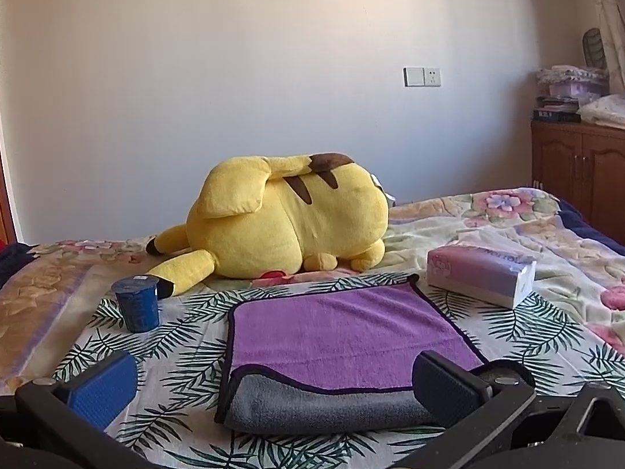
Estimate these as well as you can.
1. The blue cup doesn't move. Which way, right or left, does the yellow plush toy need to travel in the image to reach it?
left
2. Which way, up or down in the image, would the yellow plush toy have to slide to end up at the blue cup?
down
